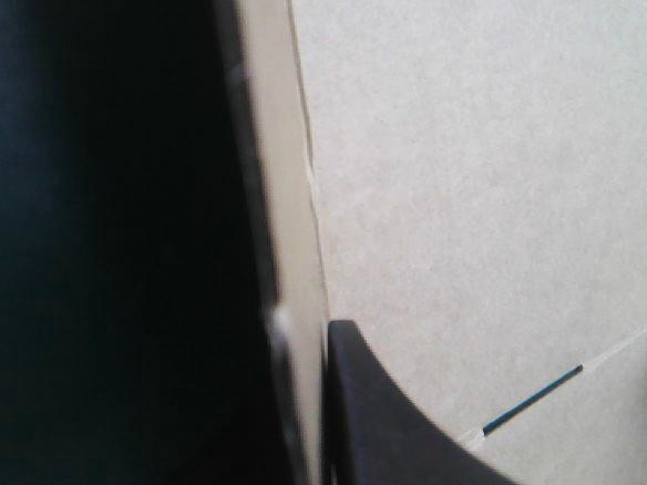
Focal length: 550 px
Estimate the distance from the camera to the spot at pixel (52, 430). About 5 in.
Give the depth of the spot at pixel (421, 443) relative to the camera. Approximately 3 in.
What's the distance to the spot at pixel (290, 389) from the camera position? Close to 4 in.
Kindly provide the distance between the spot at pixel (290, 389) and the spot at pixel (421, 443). Looks like 1 in.
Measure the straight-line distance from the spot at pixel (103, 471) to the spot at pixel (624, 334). Approximately 9 in.
